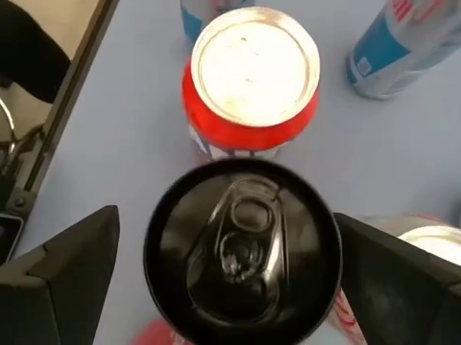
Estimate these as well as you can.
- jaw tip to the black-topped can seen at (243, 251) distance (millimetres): 23
